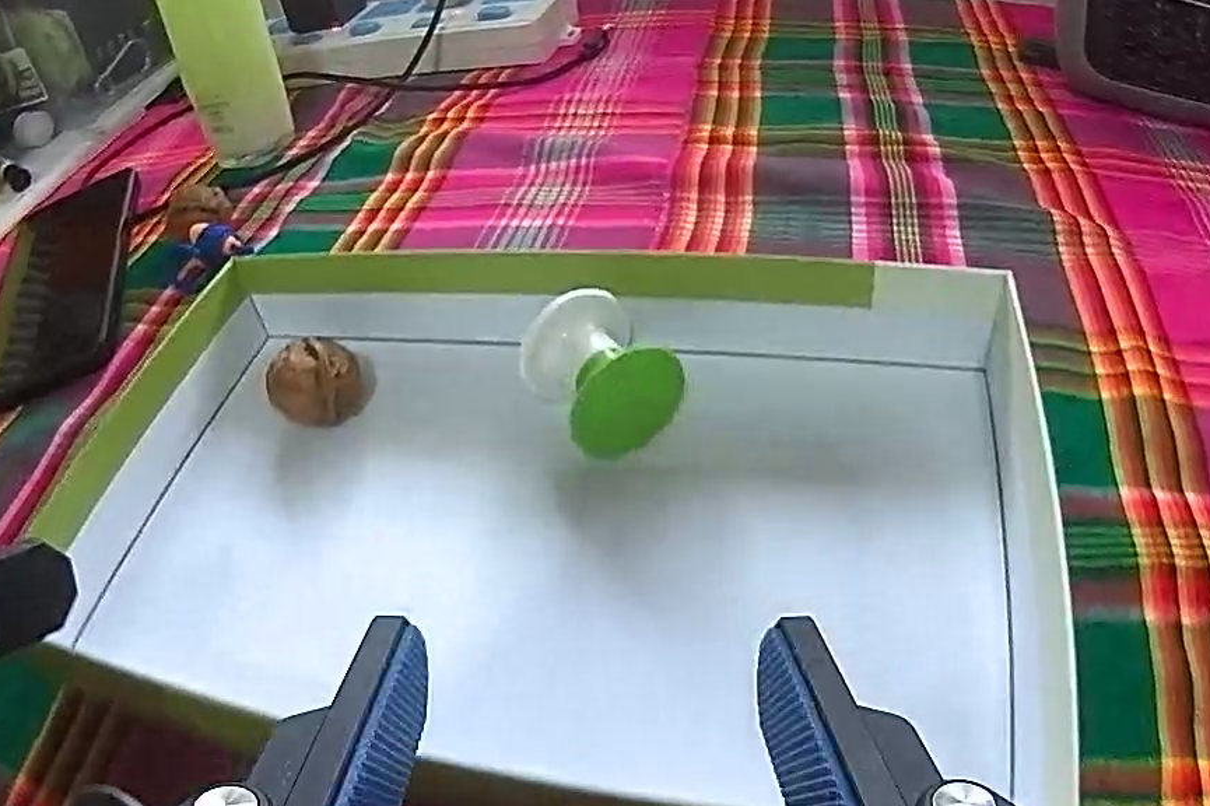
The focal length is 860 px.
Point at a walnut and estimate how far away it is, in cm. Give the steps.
Position in the image: (322, 385)
Endpoints: (266, 382), (371, 382)
Size in pixels = 371 - 266 = 105 px
Physical size ~ 3.2 cm
Depth = focal length * physical size / size in pixels = 860 * 3.2 / 105 = 26.2 cm
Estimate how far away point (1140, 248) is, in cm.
25.9
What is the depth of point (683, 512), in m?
0.212
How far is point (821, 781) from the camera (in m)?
0.087
